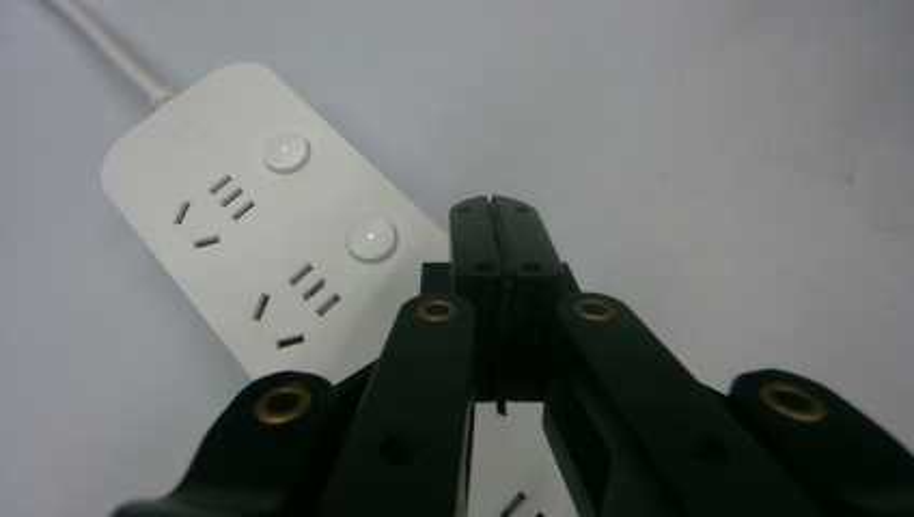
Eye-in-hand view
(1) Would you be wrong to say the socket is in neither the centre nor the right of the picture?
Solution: no
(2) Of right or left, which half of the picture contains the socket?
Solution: left
